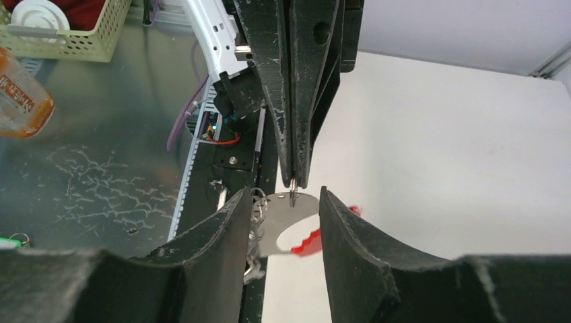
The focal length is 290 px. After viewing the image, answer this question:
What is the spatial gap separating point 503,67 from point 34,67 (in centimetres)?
111.9

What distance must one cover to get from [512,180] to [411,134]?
224 mm

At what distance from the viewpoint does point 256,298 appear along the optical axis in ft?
1.472

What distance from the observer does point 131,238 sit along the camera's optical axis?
458 millimetres

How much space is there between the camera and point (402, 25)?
27.44 inches

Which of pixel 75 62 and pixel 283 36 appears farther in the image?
pixel 75 62

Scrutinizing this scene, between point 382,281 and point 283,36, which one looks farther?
point 283,36

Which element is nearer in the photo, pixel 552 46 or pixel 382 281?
pixel 382 281

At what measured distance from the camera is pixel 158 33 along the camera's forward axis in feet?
2.152

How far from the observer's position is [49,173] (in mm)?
489

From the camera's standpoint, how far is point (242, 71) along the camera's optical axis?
17.35 inches

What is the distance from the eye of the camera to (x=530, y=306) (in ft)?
0.098

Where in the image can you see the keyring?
(306, 204)

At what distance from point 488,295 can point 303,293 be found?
0.470 m

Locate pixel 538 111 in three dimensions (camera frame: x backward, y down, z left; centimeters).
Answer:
(-68.1, -11.9, -59.5)

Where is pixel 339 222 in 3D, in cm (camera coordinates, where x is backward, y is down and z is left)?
(-9.9, 2.1, -1.8)

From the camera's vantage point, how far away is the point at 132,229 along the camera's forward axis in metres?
0.464

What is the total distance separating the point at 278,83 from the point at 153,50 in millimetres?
610
